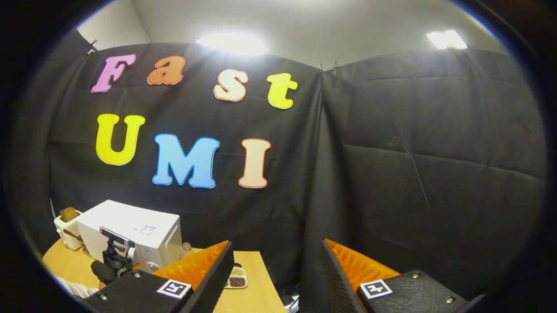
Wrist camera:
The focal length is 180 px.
From the viewpoint of this photo, the microwave oven @ (134, 232) is 15.5 inches away.
From where the picture was taken, pixel (293, 206) is about 38.2 inches away.
Between pixel (395, 73) and pixel (304, 224), the one that lies farther from the camera is pixel (304, 224).
